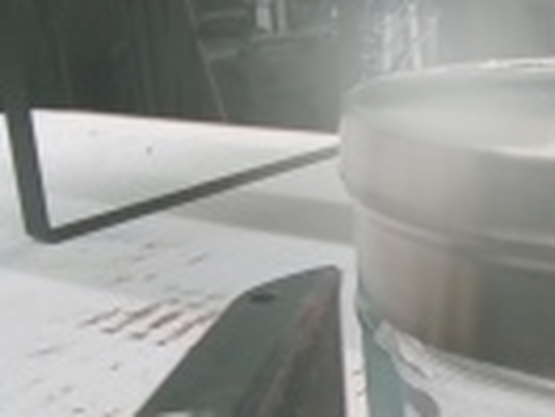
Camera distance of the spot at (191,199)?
About 0.458 metres.
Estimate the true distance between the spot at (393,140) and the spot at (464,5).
They're about 2.633 metres apart.
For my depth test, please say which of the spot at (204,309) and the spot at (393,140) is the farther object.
The spot at (204,309) sits farther back.
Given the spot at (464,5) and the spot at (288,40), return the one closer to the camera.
That would be the spot at (288,40).
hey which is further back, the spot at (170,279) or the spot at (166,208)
The spot at (166,208) is farther.
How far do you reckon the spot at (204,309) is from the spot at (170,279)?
That's roughly 0.036 metres.
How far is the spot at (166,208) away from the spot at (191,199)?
Close to 0.016 metres.
